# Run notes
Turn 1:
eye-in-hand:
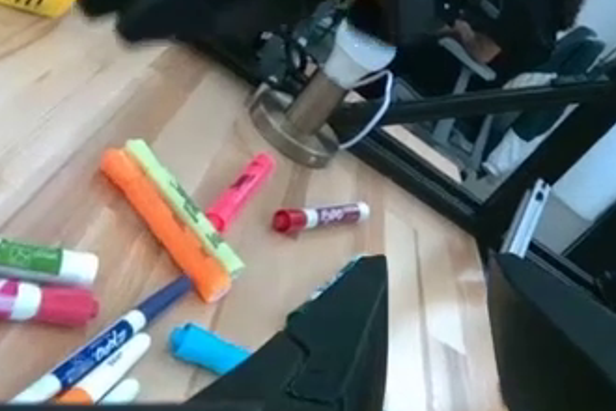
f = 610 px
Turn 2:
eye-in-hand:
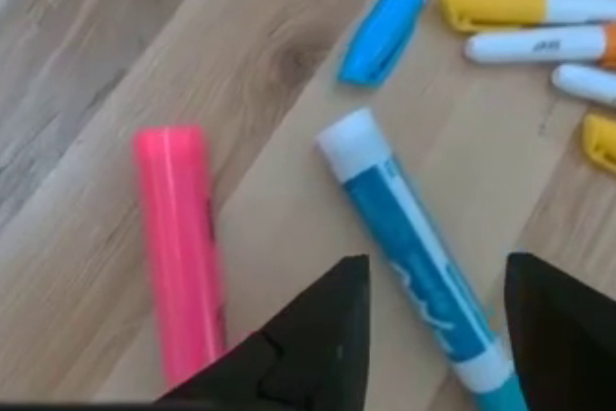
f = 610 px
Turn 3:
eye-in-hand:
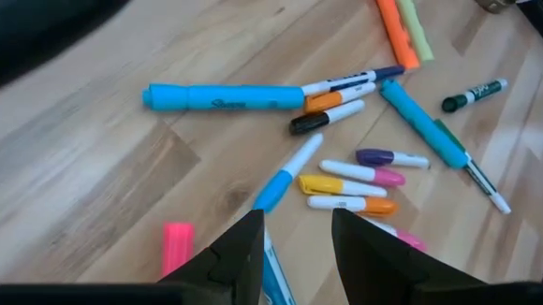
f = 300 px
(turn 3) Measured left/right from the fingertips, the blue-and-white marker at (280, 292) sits 6 mm to the left.
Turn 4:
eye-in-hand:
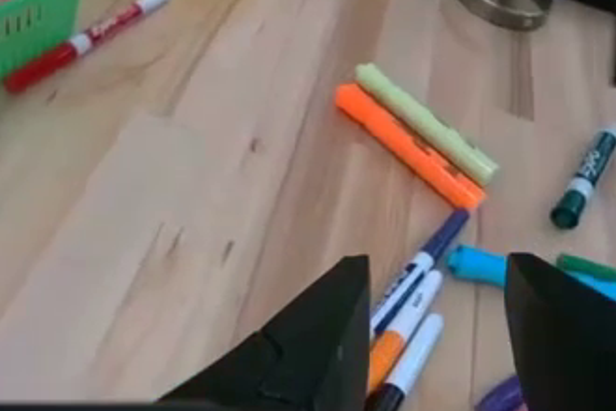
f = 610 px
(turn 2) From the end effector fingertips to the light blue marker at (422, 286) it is 71 mm.
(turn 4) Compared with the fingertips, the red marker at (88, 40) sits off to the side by 198 mm to the left.
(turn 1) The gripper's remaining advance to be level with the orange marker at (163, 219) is 249 mm.
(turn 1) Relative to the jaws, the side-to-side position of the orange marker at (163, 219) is 152 mm to the left.
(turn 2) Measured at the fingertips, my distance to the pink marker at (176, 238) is 80 mm.
